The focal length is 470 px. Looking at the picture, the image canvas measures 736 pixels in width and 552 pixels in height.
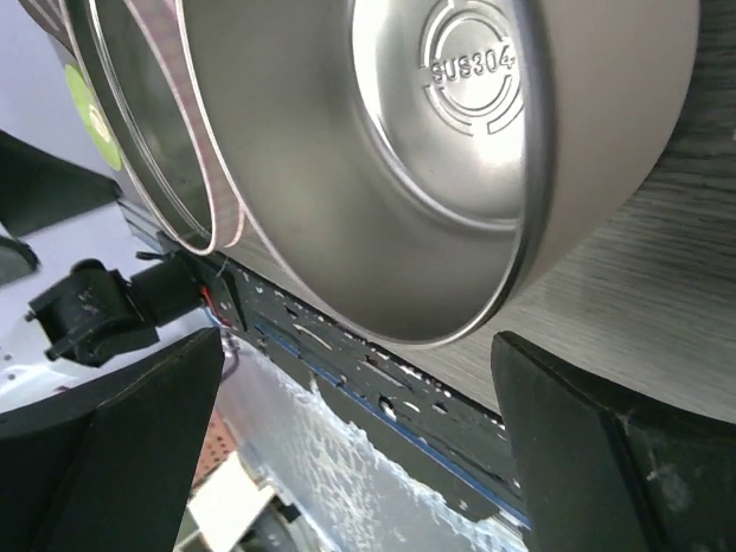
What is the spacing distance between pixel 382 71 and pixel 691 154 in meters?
0.094

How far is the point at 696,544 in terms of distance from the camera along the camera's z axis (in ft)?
0.203

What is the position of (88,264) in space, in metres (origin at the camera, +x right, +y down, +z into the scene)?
(-0.270, -0.011, 0.442)

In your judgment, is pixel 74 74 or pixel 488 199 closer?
pixel 488 199

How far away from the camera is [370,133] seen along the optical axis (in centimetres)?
16.6

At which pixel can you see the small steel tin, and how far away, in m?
[381,196], 0.164 m

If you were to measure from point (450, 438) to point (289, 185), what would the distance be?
0.174 metres

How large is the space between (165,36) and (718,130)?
0.529 ft

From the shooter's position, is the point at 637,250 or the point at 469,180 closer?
the point at 637,250

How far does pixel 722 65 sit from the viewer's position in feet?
0.320

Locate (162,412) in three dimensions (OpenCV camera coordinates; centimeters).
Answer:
(-4.7, 3.1, 10.5)

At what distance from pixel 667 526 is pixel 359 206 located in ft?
0.400

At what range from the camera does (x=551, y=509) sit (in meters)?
0.102

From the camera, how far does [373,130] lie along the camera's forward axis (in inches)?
6.54

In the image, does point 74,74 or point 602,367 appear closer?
point 602,367

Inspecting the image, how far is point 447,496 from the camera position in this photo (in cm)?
29.0

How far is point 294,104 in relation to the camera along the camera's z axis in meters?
0.154

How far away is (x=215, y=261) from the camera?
0.446m
